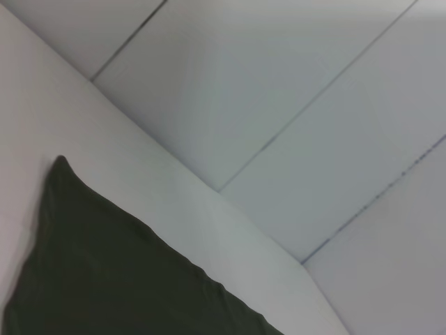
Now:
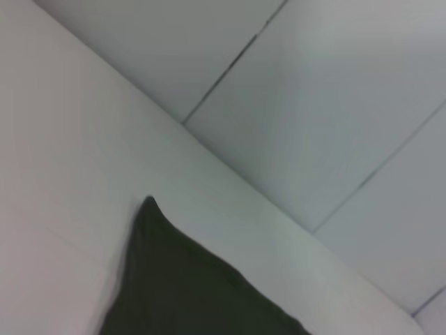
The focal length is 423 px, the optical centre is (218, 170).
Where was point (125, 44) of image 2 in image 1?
out of view
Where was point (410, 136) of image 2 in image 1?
[306, 104]
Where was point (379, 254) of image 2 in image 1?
[275, 210]
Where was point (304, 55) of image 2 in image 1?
[215, 20]
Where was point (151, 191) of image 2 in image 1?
[62, 151]
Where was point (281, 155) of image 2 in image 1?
[191, 118]
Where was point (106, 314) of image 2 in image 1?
[23, 265]
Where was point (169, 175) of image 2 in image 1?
[79, 134]
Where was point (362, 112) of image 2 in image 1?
[266, 79]
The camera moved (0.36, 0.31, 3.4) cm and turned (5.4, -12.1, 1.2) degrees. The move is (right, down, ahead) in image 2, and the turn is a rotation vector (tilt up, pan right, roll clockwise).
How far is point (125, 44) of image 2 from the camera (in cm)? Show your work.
In image 1: out of view, so can't triangulate
Estimated depth ≈ 87.8 cm
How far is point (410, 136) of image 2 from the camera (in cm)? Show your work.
In image 1: (306, 104)
Lens distortion: small
Corrected for the turn = (306, 104) rotated by (-5.4, 12.1, -1.2) degrees = (402, 138)
Shift in x = 402 − 410 = -8 px, too small to triangulate
Estimated depth ≈ 92.2 cm
